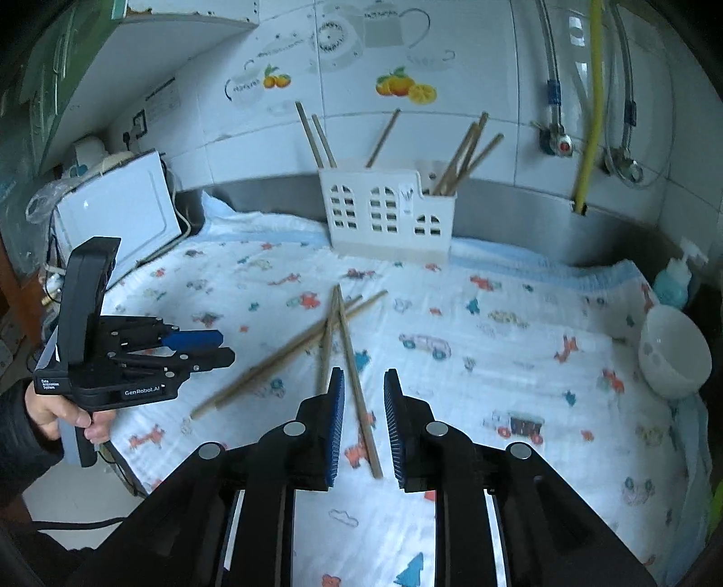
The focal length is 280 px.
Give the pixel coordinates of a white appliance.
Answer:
[118,211]

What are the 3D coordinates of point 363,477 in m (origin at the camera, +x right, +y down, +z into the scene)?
(0.002, 0.126, 0.178)

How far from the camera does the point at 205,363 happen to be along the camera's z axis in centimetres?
20.1

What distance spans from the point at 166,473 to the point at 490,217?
1.772ft

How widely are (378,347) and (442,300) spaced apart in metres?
0.11

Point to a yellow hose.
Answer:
(597, 104)

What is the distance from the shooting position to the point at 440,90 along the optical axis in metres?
0.32

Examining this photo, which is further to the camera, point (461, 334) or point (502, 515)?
point (461, 334)

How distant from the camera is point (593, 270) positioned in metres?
0.34

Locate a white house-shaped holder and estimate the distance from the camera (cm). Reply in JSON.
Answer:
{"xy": [388, 216], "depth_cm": 37.0}

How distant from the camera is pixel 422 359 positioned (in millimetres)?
264

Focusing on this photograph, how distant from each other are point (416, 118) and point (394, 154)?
77mm

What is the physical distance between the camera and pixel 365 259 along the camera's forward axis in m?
0.42

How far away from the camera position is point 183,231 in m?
0.63

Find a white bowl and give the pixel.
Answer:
[673, 352]

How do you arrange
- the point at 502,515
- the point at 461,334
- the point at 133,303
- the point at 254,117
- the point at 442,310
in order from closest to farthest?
the point at 502,515, the point at 461,334, the point at 442,310, the point at 133,303, the point at 254,117

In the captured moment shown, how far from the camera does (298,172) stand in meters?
0.50

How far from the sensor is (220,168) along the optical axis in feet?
1.77

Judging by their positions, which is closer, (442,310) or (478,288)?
(442,310)

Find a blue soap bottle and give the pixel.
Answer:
(673, 280)

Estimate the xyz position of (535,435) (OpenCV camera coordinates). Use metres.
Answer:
(0.147, 0.108, 0.182)

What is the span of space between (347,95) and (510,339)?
449 millimetres
